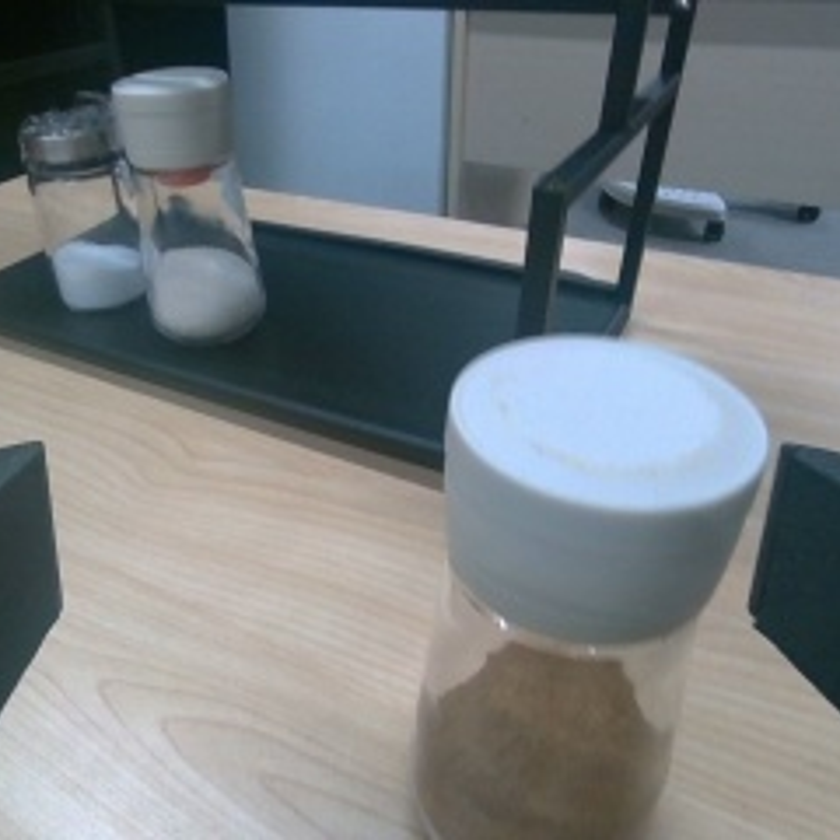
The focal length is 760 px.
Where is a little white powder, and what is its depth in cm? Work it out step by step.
Pixel: (204, 288)
Opposite edges: (152, 295), (260, 295)
Apparent span = 260 − 152 = 108 px
Actual span ≈ 6.1 cm
Depth = focal length × actual span ÷ apparent span = 760 × 6.1 ÷ 108 = 42.9 cm
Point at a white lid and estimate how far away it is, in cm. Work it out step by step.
Pixel: (607, 442)
Opposite edges: (444, 452), (740, 526)
Apparent span = √((740 − 444)² + (526 − 452)²) = 305 px
Actual span ≈ 4.9 cm
Depth = focal length × actual span ÷ apparent span = 760 × 4.9 ÷ 305 = 12.2 cm
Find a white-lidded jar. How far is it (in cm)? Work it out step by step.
Pixel: (173, 103)
Opposite edges: (167, 72), (214, 341)
Apparent span = √((214 − 167)² + (341 − 72)²) = 273 px
Actual span ≈ 14.1 cm
Depth = focal length × actual span ÷ apparent span = 760 × 14.1 ÷ 273 = 39.3 cm
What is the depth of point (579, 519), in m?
0.117
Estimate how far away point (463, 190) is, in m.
1.920
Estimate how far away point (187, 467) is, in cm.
36.1
